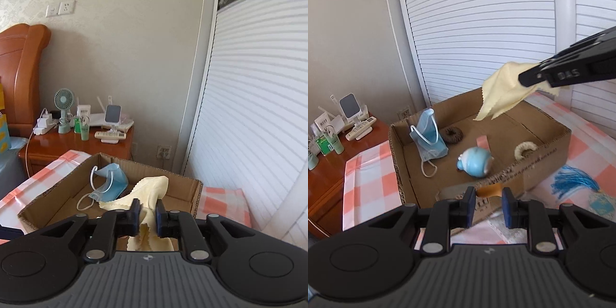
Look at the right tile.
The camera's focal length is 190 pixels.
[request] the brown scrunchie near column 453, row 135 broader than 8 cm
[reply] no
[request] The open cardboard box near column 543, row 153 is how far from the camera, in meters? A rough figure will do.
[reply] 0.25 m
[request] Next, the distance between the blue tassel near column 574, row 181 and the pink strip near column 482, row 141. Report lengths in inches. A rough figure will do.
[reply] 7 in
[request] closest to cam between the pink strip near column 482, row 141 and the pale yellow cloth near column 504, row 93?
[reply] the pale yellow cloth
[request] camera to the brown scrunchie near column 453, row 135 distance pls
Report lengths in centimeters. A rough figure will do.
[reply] 38 cm
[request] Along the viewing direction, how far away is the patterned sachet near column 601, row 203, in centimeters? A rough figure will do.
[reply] 23 cm
